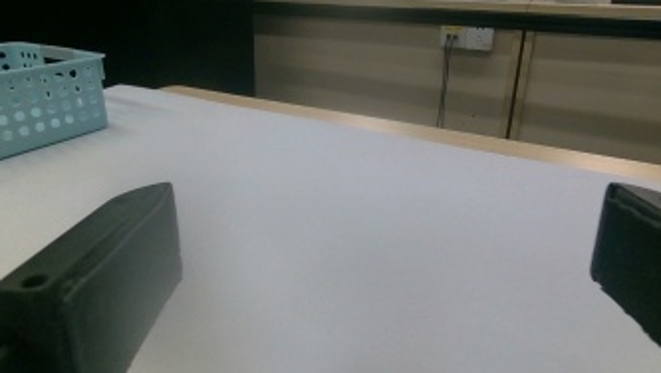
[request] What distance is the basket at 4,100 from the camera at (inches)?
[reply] 16.3 inches
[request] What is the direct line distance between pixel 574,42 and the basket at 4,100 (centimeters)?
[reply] 139.4 centimeters
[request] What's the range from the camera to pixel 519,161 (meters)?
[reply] 0.399 meters
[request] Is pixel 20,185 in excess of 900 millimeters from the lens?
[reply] No
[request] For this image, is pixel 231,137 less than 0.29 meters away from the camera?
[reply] No
